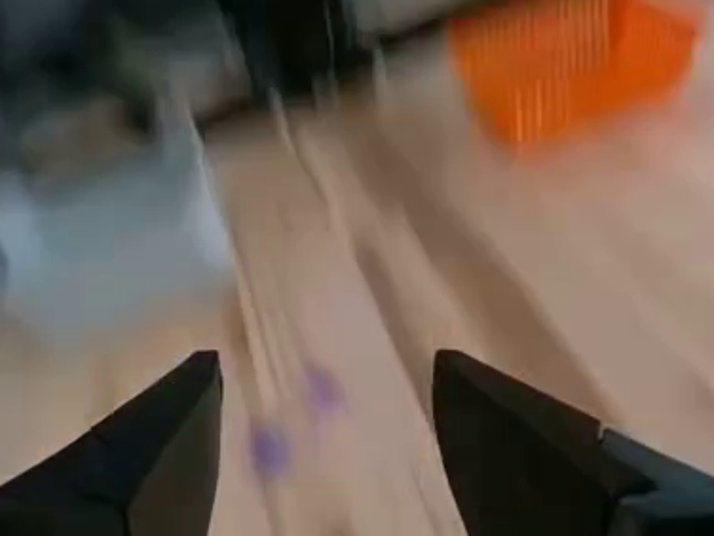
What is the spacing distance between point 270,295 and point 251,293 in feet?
0.051

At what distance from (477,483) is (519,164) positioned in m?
0.410

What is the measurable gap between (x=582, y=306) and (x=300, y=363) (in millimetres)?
169

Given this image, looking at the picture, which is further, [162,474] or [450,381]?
[450,381]

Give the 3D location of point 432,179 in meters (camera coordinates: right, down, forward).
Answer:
(0.056, -0.068, 0.486)

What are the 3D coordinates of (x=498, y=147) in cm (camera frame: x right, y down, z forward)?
(10.7, -9.3, 49.3)

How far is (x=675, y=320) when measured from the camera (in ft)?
1.150

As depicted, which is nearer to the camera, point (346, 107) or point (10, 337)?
point (10, 337)

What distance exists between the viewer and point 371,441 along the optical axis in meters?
0.341

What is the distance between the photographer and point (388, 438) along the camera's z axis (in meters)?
0.339

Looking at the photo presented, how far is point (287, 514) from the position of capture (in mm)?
321

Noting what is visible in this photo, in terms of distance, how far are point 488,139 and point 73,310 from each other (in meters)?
0.348

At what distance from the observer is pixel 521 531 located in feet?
0.256

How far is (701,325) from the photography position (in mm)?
344

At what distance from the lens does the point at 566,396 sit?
333 millimetres

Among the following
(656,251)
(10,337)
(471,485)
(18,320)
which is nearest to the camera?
(471,485)

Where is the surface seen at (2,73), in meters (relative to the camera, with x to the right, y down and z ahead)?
(-0.322, -0.178, 0.521)

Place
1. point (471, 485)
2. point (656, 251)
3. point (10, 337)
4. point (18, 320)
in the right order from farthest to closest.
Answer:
point (10, 337) > point (18, 320) > point (656, 251) > point (471, 485)

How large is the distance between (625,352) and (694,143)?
0.594 feet

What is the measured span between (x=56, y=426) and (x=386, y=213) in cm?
28.4

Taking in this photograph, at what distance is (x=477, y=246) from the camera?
1.393 ft

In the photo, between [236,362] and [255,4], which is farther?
[255,4]

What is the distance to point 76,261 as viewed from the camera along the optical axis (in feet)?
1.330
